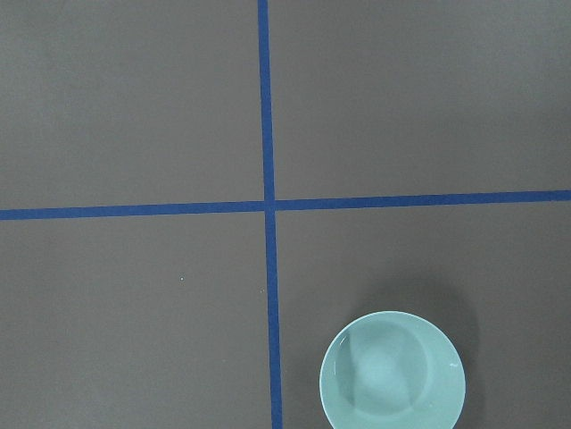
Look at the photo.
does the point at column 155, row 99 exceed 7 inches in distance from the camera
yep
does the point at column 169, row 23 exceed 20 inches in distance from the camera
nope
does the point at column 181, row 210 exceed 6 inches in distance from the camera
yep
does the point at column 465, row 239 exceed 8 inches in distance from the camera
yep
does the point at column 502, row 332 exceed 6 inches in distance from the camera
yep
